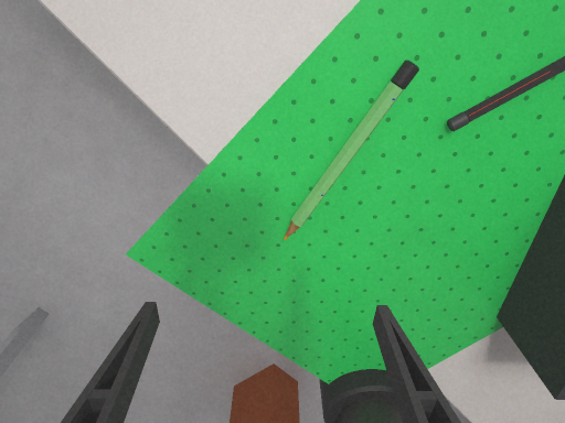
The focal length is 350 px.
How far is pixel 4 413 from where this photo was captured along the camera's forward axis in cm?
161.9

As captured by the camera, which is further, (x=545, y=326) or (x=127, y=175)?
(x=127, y=175)

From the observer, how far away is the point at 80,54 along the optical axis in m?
0.869

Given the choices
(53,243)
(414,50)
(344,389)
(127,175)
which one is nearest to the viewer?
(414,50)

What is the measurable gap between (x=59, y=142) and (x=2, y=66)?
213 millimetres

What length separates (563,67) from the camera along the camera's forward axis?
19.4 centimetres

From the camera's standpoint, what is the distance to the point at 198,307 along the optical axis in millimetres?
1297

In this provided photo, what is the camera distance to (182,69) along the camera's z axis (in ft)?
0.664

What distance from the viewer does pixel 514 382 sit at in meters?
0.349

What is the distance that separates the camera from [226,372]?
148.5cm

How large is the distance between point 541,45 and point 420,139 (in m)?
0.078

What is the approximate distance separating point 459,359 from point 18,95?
1.130m

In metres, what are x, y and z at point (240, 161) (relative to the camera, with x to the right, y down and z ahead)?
(-0.028, -0.033, 0.228)

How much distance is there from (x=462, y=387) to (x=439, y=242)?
0.623 feet

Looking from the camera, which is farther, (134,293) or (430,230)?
(134,293)

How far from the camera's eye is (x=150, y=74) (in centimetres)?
20.3

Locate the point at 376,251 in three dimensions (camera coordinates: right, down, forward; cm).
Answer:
(7.1, 3.0, 26.4)
